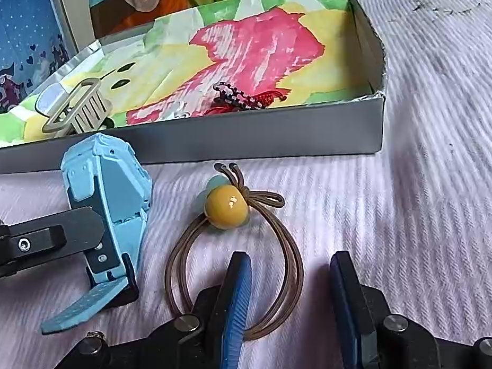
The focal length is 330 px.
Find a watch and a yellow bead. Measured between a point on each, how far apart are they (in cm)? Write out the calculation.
Watch: at (108, 182), depth ~ 13.5 cm
Yellow bead: at (225, 205), depth ~ 12.4 cm
Offset across the image ~ 5.9 cm
Depth offset = 13.5 - 12.4 = 1.1 cm
Total distance = sqrt(offset across the image**2 + depth offset**2) = sqrt(5.9**2 + 1.1**2) = 6.0 cm
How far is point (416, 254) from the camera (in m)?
0.11
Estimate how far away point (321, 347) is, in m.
0.09
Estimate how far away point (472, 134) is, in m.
0.14
